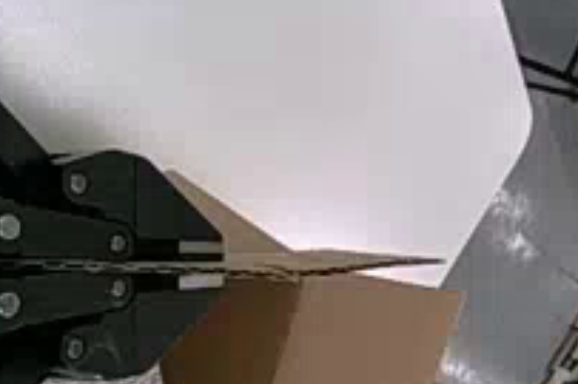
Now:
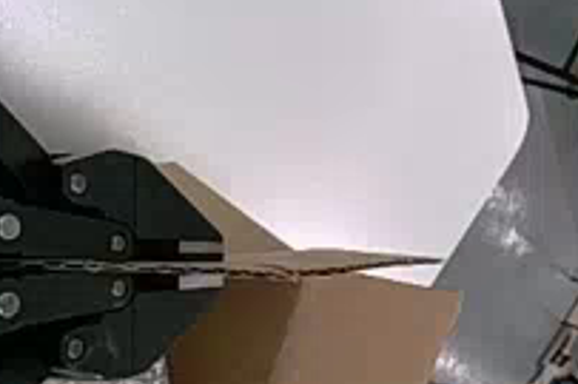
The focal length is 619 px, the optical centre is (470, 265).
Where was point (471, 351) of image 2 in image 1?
[482, 356]
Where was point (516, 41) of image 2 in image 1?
[518, 41]
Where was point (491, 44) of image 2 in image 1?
[492, 44]
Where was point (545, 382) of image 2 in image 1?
out of view
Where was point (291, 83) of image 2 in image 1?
[294, 88]
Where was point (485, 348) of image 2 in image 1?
[494, 354]
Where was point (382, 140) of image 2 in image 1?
[386, 144]
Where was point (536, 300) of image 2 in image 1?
[544, 304]
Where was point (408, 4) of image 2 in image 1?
[409, 6]
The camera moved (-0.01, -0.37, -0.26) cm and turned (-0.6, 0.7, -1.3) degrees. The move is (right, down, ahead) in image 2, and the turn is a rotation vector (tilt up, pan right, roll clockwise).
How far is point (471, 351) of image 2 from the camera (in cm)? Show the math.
Match in image 1: (482, 356)
Lens distortion: small
Without the rotation = (482, 356) rotated by (0.6, -0.7, 1.3) degrees = (472, 350)
Shift in x = 472 - 471 = 1 px, too small to triangulate
Depth by eye ≈ 330.5 cm
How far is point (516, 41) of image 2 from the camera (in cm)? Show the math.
Match in image 1: (518, 41)
Lens distortion: small
Without the rotation = (518, 41) rotated by (0.6, -0.7, 1.3) degrees = (516, 35)
Shift in y = 35 - 41 = -6 px, too small to triangulate
Depth by eye ≈ 220.9 cm
